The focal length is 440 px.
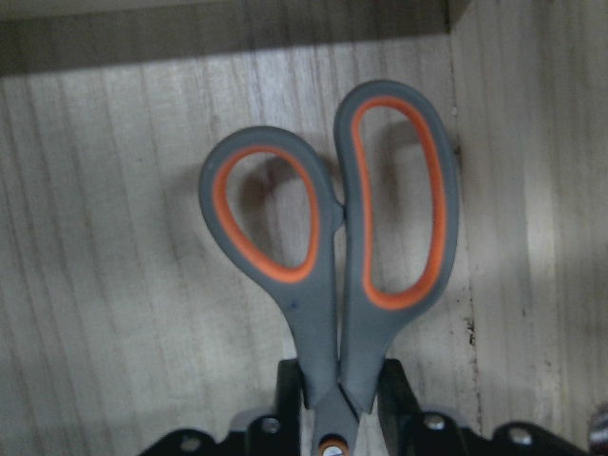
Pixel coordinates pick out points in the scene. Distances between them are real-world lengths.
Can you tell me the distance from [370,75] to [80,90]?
0.322ft

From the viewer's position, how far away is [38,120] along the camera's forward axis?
0.144 metres

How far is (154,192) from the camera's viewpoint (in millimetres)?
153

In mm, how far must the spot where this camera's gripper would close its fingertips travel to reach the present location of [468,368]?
57

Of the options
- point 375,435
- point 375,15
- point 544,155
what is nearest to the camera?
point 544,155

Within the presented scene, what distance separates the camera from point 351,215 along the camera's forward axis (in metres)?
0.129

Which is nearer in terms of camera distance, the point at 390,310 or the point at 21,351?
the point at 390,310

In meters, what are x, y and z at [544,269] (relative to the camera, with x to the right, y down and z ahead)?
(0.072, 0.014, 0.135)

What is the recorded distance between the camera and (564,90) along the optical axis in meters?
0.119

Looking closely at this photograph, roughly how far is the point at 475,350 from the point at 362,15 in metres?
0.135

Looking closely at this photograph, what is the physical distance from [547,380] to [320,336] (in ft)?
0.249

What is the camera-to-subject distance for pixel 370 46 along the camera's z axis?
0.503ft

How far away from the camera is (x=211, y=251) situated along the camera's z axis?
15.8cm

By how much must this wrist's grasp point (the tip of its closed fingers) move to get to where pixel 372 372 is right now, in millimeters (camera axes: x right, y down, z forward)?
(9, -14, -22)

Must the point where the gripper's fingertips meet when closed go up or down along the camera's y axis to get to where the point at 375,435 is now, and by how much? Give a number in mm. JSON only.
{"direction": "down", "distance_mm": 25}

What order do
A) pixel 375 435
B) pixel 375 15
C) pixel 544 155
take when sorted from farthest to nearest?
pixel 375 435 → pixel 375 15 → pixel 544 155

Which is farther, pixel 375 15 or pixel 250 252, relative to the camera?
pixel 375 15

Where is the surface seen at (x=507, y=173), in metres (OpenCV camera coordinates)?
(0.065, -0.017, 0.144)

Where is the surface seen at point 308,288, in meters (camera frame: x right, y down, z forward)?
(0.000, 0.019, 0.131)

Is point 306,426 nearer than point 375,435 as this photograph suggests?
Yes

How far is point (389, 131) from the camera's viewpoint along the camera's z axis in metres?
0.160

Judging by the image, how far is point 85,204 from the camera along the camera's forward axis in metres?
0.151

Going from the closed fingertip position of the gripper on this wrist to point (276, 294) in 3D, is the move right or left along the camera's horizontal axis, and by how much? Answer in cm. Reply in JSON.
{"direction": "left", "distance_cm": 2.1}

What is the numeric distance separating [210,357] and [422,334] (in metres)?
0.082

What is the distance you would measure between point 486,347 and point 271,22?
143mm

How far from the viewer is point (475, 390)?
7.07 inches
